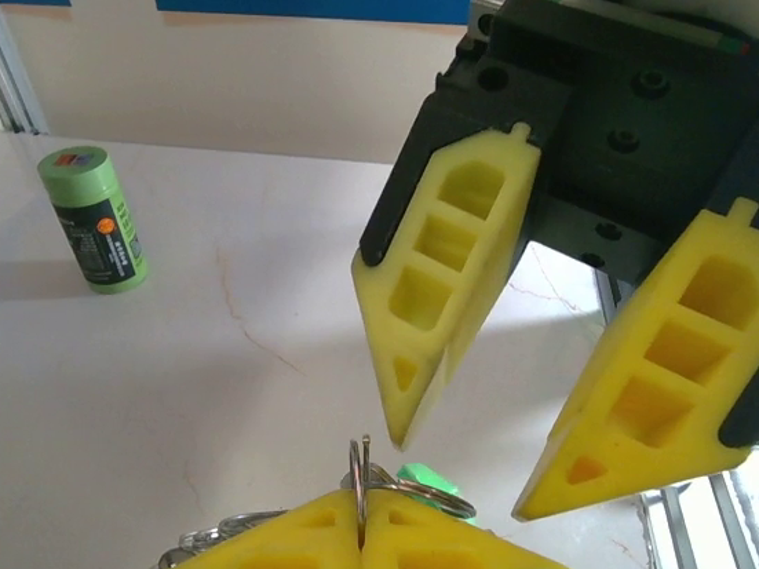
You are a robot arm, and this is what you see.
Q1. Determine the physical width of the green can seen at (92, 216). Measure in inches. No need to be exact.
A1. Looks like 2 in.

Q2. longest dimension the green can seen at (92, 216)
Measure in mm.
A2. 114 mm end to end.

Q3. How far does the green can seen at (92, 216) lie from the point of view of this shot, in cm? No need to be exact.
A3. About 40 cm.

